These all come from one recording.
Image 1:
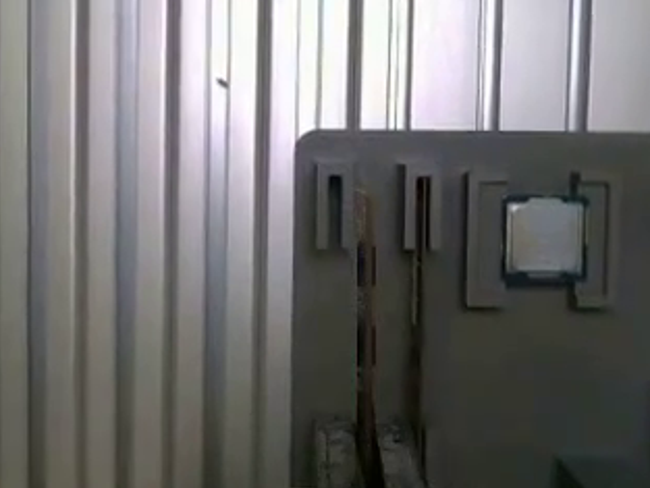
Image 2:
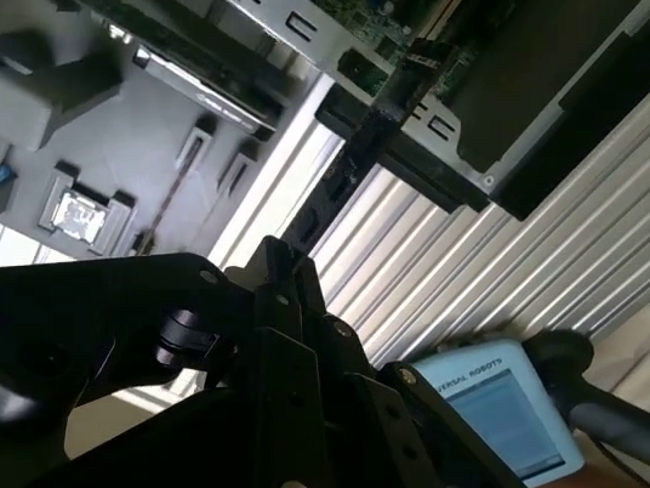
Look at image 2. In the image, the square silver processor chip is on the left.
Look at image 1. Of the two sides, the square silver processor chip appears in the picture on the right.
